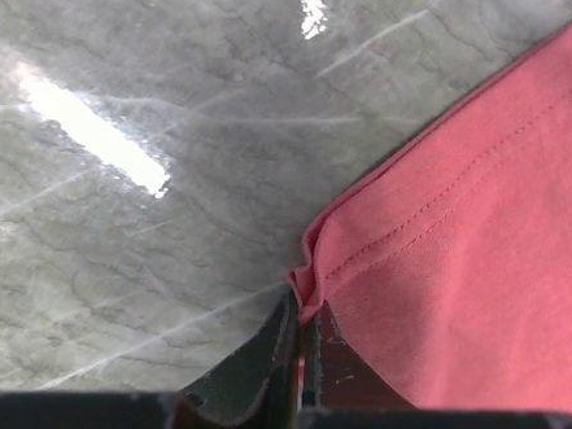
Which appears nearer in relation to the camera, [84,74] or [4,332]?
[84,74]

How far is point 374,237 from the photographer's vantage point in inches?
5.70

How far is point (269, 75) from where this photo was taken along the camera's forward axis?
5.04 inches

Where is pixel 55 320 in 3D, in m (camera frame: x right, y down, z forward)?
(-0.065, 0.030, 0.147)

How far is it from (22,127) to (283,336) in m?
0.081

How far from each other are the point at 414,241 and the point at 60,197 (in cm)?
9.6

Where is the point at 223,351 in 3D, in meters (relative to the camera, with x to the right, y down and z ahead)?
(-0.019, 0.042, 0.155)

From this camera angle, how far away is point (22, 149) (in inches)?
5.11

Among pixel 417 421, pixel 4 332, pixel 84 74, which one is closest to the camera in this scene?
pixel 417 421

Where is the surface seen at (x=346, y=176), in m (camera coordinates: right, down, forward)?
(0.017, -0.010, 0.139)

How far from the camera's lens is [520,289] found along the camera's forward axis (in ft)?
0.512

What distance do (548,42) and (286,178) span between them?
77 millimetres

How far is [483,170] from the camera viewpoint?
14.0 cm

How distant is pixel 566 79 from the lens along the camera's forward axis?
13.3 centimetres

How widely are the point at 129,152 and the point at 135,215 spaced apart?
17 millimetres

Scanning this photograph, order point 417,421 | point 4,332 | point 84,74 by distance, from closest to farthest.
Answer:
point 417,421 → point 84,74 → point 4,332

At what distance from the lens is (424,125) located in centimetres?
13.5

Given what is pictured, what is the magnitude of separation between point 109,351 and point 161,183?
0.055 metres

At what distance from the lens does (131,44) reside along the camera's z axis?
12.3 centimetres

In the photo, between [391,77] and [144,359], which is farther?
[144,359]

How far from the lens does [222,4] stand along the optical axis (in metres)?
0.122

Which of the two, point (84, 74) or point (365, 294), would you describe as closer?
point (84, 74)

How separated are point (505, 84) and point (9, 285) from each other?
0.144 meters
